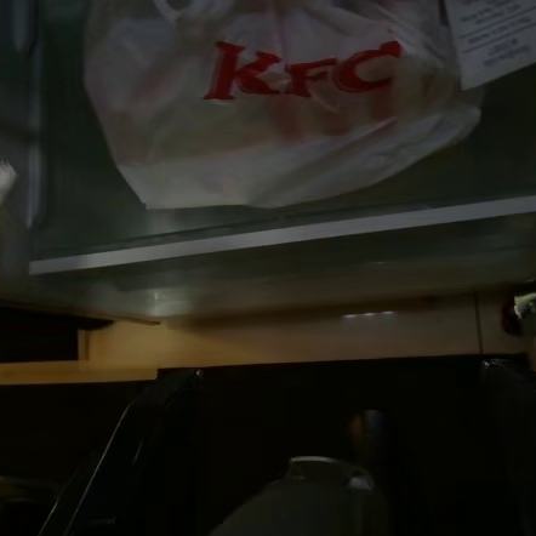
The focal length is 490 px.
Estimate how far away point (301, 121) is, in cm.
28.4
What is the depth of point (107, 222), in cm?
37.5
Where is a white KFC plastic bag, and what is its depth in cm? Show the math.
Pixel: (232, 102)
Edge pixels: (93, 104), (477, 104)
Size in the image = 477 − 93 = 384 px
Physical size ≈ 22.4 cm
Distance from the camera = focal length × physical size / size in the image = 490 × 22.4 / 384 = 28.6 cm
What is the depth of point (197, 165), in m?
0.320
